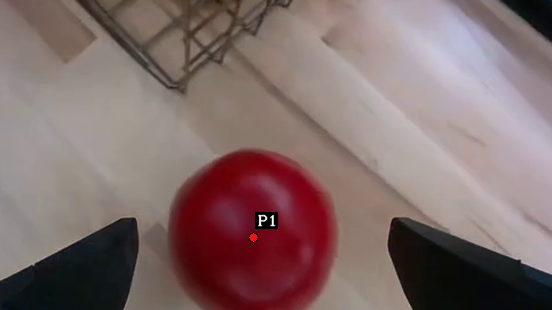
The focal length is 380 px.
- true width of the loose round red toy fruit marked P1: 65 mm
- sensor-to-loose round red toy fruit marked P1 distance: 128 mm
